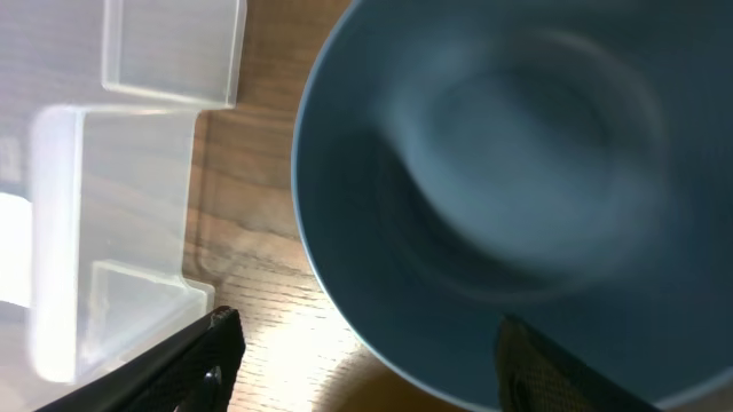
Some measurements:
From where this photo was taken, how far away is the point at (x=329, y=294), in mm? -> 136 millimeters.
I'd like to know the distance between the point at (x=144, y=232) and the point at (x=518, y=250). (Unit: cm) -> 20.9 centimeters.
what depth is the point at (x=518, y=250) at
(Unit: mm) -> 186 millimeters.
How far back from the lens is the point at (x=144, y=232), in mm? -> 218 millimeters.
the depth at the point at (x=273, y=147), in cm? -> 19.8 centimeters.
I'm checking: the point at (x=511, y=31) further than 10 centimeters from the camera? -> Yes.
